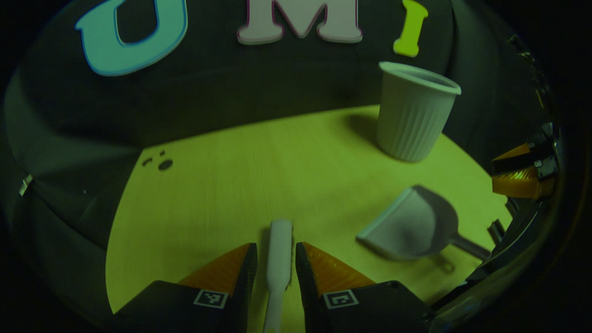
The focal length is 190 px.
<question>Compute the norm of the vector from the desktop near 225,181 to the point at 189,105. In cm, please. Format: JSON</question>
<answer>{"value_cm": 28.1}</answer>
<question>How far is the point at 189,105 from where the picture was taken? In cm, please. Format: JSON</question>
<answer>{"value_cm": 46.5}</answer>
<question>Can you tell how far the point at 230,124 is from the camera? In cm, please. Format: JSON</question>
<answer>{"value_cm": 59.1}</answer>
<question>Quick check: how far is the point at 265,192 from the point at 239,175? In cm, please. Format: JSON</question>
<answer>{"value_cm": 9.4}</answer>
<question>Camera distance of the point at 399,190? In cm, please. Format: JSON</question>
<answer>{"value_cm": 40.0}</answer>
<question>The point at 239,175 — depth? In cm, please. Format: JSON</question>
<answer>{"value_cm": 46.0}</answer>
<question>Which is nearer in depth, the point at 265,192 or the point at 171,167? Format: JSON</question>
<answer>{"value": "point at 265,192"}</answer>
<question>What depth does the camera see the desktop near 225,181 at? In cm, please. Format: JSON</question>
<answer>{"value_cm": 44.4}</answer>
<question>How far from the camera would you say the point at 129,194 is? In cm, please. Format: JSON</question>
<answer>{"value_cm": 39.1}</answer>
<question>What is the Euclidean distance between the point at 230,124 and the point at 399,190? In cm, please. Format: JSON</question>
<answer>{"value_cm": 55.3}</answer>
